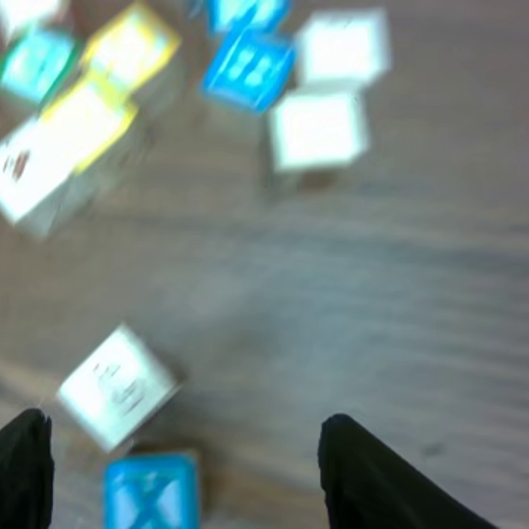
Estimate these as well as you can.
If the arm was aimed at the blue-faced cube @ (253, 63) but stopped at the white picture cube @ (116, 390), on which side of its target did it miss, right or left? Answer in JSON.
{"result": "left"}

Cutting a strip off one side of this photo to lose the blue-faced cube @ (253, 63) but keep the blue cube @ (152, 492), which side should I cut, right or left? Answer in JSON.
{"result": "right"}

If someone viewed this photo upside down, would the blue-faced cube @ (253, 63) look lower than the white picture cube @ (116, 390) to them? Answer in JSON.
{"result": "yes"}

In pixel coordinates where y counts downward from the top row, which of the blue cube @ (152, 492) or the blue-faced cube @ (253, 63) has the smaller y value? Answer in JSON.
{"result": "the blue-faced cube"}

